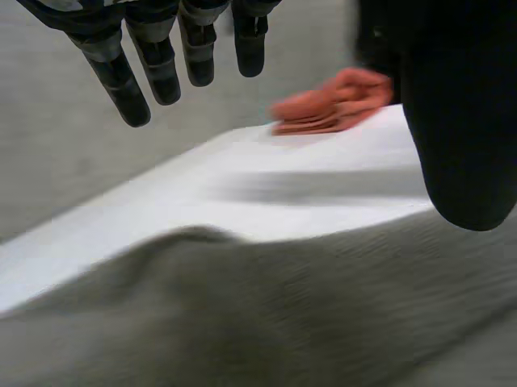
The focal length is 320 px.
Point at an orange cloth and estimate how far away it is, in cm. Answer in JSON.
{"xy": [352, 96], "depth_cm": 58.6}
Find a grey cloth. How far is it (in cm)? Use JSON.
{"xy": [402, 302], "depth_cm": 19.1}
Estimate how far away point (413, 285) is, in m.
0.201
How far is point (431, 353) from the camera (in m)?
0.158
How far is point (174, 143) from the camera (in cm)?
83.4
